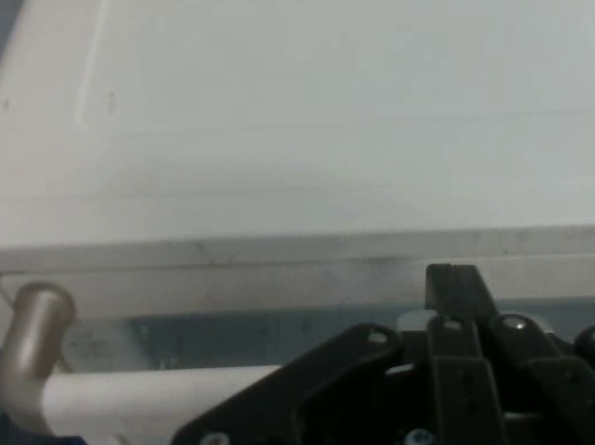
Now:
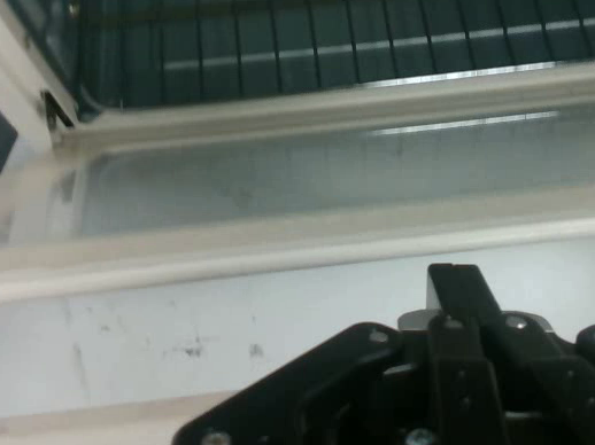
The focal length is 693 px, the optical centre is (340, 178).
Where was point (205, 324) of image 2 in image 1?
out of view
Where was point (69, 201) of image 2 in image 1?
out of view
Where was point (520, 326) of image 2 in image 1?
on the gripper
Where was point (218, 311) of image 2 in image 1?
out of view
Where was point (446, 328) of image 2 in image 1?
on the gripper
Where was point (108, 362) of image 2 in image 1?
out of view
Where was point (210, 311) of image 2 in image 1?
out of view
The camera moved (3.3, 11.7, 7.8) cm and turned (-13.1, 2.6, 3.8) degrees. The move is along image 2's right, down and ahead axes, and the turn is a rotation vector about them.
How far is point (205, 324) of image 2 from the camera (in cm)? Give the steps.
Same point in image 1: out of view, so can't triangulate
Estimated depth ≈ 38.6 cm
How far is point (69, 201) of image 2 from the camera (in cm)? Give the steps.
Same point in image 1: out of view, so can't triangulate
Estimated depth ≈ 40.8 cm
